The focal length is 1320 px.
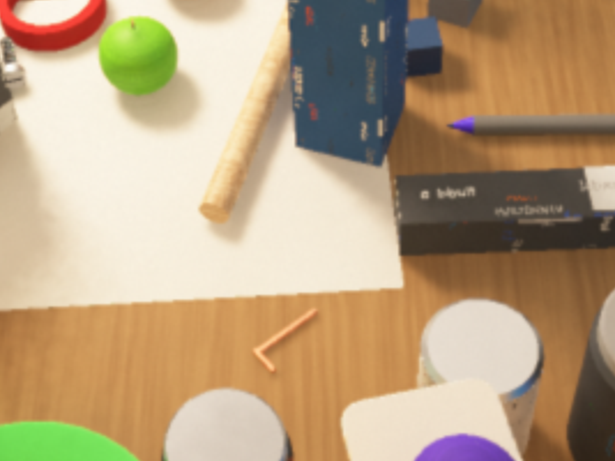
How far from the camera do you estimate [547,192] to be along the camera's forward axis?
97.6 cm

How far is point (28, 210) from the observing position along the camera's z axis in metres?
1.030

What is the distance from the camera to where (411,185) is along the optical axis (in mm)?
983

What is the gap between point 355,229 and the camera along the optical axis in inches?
39.83

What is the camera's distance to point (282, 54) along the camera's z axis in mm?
1087

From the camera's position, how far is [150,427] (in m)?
0.919
